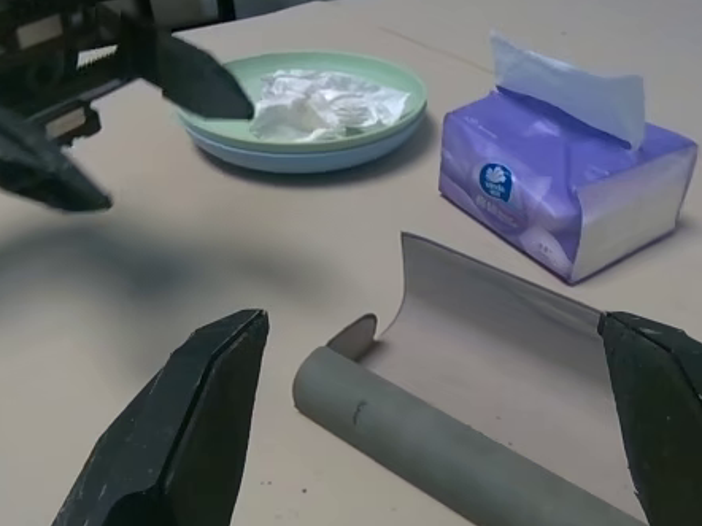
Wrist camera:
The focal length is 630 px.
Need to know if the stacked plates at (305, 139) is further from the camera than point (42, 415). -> yes
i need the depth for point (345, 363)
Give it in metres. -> I'd estimate 0.257 metres.
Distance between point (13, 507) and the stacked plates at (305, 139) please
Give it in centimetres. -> They're about 27.4 centimetres apart.
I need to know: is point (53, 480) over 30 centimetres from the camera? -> no
